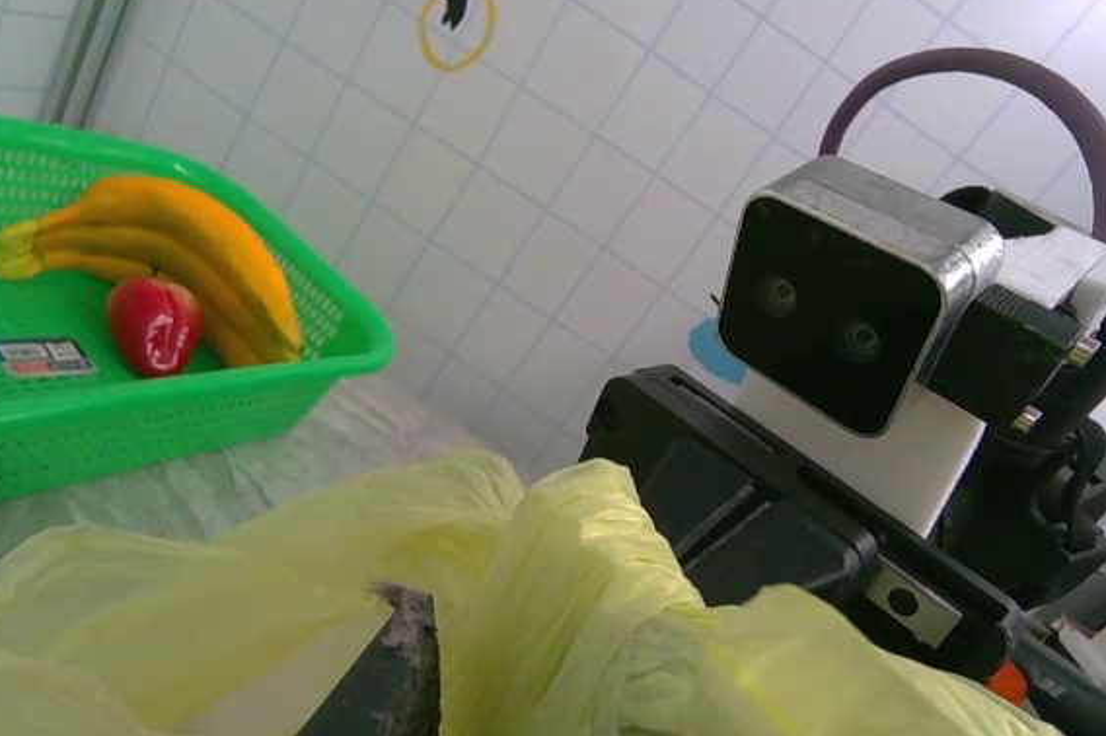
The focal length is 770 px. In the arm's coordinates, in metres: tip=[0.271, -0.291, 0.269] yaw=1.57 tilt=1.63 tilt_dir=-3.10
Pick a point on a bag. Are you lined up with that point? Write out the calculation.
Bag: pixel (713, 699)
Spot straight below the gripper: (524, 630)
Error right in the image ≈ 0.006 m
Error up in the image ≈ -0.026 m
Image right, in the arm's axes = (cos(yaw), sin(yaw)) = (cos(1.57), sin(1.57)) = (0.001, 1.000)
Image up, in the arm's axes = (-sin(yaw), cos(yaw)) = (-1.000, 0.001)
Move = error right · image right + error up · image up = 0.006 · (0.001, 1.000) + (-0.026) · (-1.000, 0.001) = (0.026, 0.006) m
Goal = tip + move = (0.271, -0.291) + (0.026, 0.006) = (0.297, -0.285) m
Length of the move = √(0.026² + 0.006²) = 0.027 m
Lined up (within 0.02 m)? 0.027 ≥ 0.02, so no
